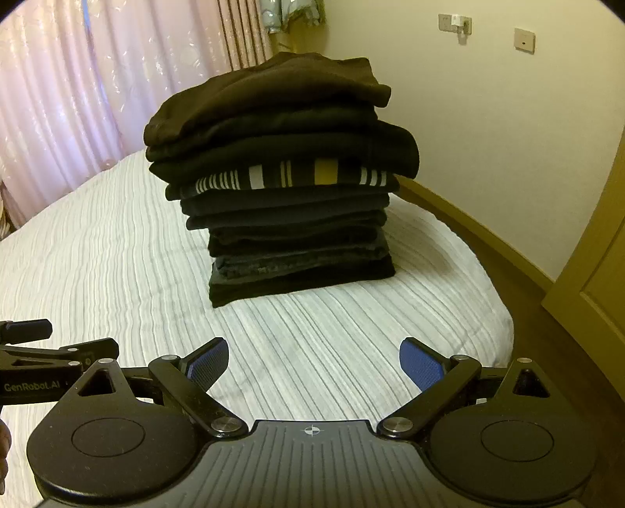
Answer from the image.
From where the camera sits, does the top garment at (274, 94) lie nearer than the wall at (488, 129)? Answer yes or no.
yes
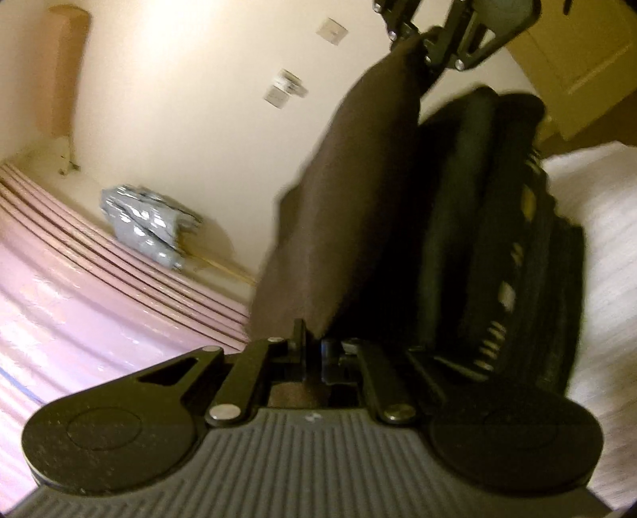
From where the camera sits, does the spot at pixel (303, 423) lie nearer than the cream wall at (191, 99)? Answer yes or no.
yes
